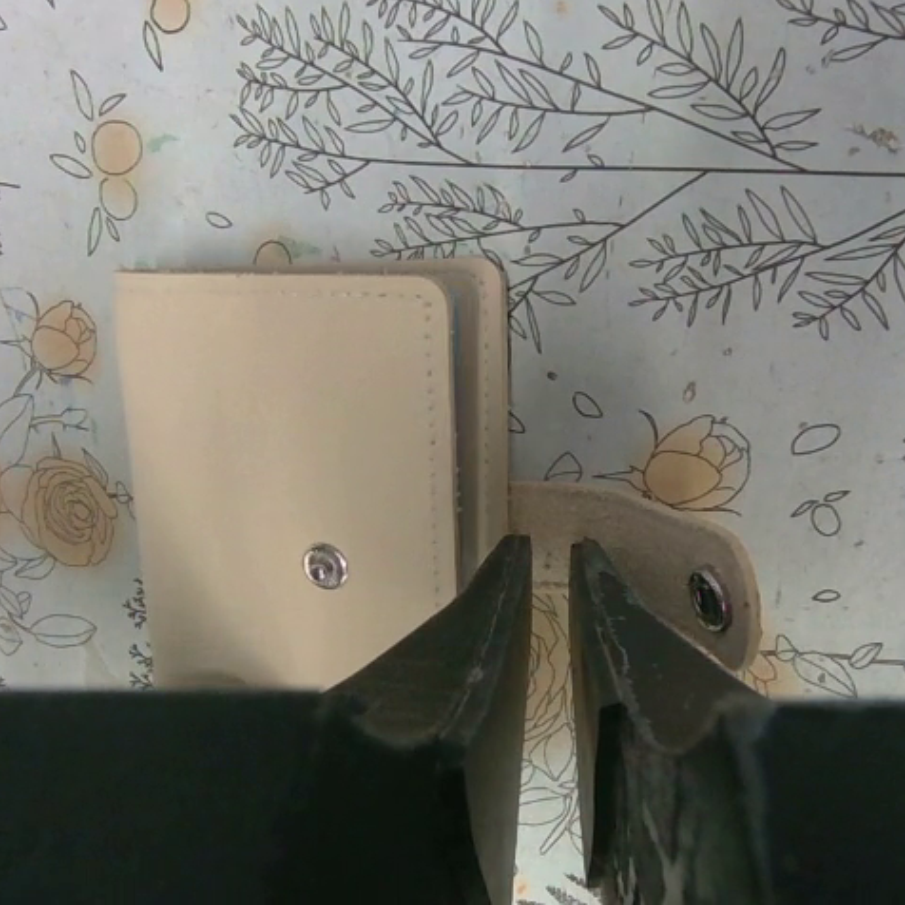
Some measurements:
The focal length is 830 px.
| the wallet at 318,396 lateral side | left |
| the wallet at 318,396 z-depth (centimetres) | 14 |
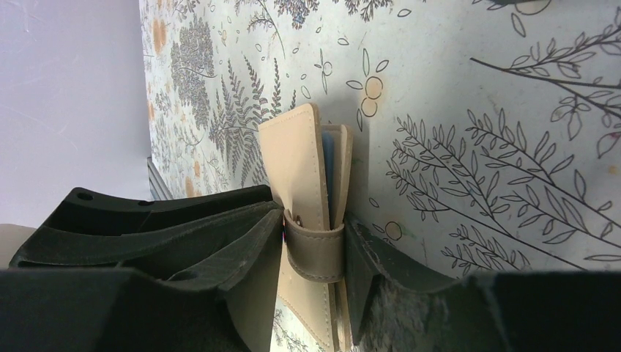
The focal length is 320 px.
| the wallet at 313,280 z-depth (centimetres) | 14 |
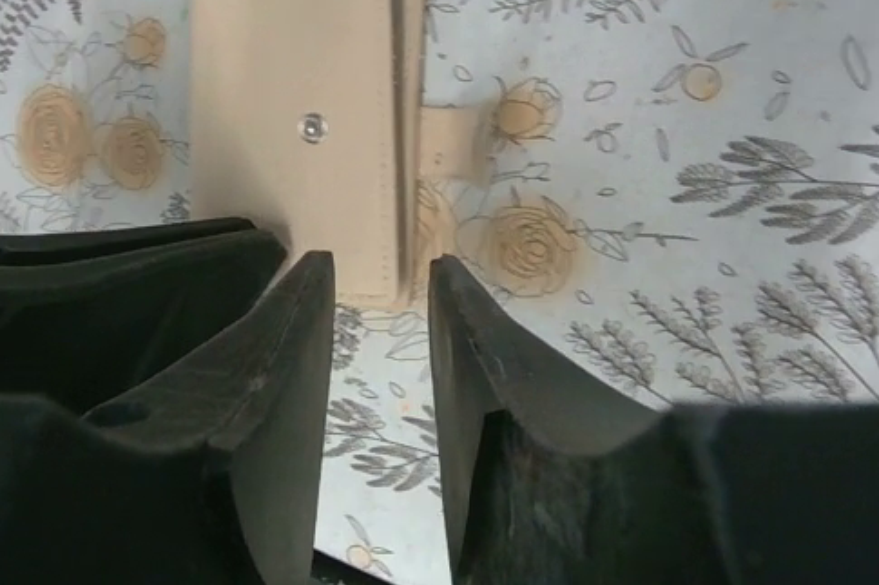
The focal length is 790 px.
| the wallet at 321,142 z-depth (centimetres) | 23 |
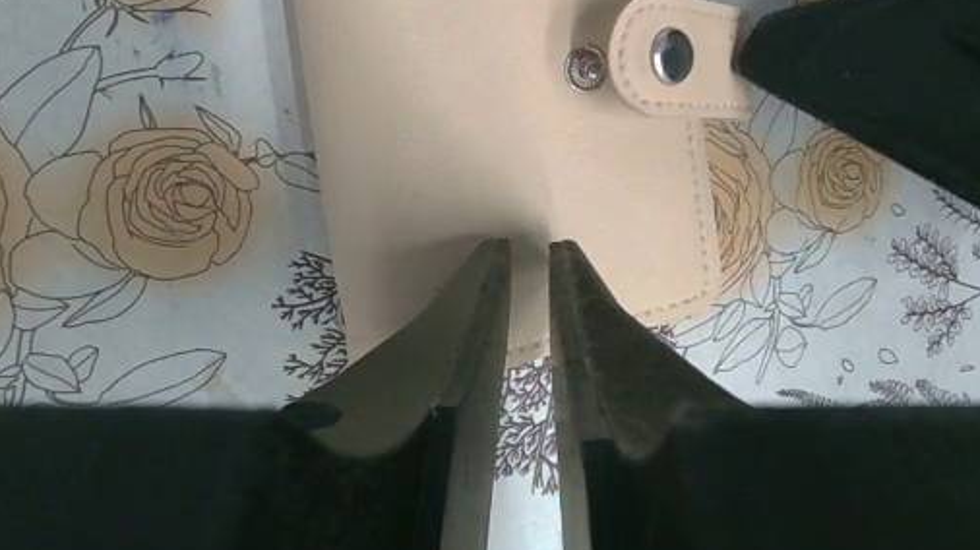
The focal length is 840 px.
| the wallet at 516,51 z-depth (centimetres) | 15 |
